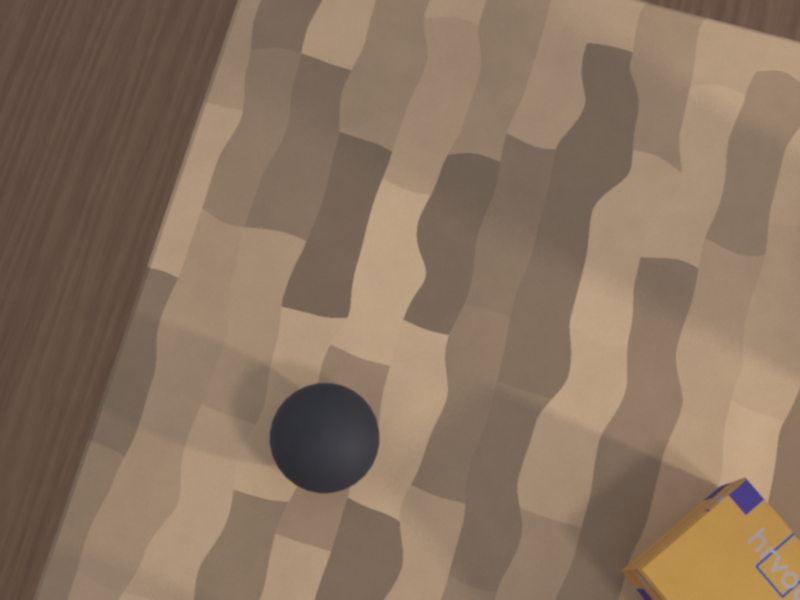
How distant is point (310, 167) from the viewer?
1.654 feet

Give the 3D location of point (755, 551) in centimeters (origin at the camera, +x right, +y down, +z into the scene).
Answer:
(12.1, 8.6, 43.2)

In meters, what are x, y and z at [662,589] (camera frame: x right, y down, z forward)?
(0.089, 0.098, 0.430)

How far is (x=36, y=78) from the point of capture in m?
1.328

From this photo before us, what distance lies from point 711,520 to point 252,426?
0.171 meters

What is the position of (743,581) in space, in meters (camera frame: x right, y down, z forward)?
(0.116, 0.095, 0.430)

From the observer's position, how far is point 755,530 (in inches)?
17.09

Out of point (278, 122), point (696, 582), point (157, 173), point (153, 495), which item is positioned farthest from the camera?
point (157, 173)

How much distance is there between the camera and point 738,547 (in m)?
0.433

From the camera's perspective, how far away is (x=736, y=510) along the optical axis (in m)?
0.436

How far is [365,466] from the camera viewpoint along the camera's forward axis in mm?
451

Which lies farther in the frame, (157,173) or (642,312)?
(157,173)

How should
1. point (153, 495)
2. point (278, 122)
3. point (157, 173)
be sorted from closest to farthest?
point (153, 495) → point (278, 122) → point (157, 173)

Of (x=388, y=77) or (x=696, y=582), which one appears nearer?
(x=696, y=582)

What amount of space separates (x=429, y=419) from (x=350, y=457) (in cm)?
4.8

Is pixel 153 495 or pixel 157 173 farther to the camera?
pixel 157 173

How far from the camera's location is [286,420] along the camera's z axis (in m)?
0.446

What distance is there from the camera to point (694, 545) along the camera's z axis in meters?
0.433

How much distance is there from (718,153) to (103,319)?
0.877 m

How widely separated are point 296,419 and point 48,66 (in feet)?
3.247

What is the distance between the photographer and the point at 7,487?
123.2 cm
